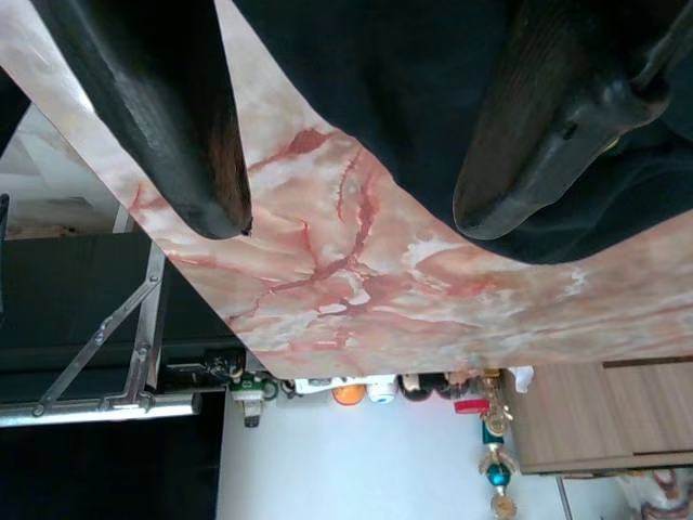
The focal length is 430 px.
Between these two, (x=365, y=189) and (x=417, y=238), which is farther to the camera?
(x=417, y=238)

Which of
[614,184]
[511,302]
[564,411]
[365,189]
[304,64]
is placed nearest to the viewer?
[304,64]

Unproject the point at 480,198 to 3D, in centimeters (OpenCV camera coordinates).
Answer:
(2.8, -1.5, 9.0)

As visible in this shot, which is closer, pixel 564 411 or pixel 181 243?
pixel 181 243

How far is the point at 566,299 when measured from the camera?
0.45 meters

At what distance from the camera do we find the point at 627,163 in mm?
199

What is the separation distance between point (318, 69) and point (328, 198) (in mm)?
121

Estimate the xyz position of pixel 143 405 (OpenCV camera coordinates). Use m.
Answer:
(-0.261, 0.176, 0.555)

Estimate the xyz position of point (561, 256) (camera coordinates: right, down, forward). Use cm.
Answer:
(12.2, -0.7, 24.4)

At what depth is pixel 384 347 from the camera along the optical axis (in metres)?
0.57

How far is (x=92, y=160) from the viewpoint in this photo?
224mm

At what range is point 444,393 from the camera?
51.55 inches

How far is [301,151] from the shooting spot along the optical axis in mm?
227

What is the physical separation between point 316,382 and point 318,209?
102.9cm

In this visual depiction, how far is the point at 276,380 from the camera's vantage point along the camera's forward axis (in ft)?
4.62

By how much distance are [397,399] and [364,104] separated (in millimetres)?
1358

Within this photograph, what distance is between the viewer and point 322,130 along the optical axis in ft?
0.69

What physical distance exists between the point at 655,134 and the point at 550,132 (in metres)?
0.17

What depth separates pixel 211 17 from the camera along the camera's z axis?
2.90 inches

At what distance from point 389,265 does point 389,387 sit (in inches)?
40.41

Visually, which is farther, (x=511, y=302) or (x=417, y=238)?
(x=511, y=302)

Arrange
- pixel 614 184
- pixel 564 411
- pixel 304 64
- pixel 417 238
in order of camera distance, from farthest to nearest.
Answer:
pixel 564 411 → pixel 417 238 → pixel 614 184 → pixel 304 64

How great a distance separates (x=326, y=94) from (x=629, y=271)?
0.37 metres
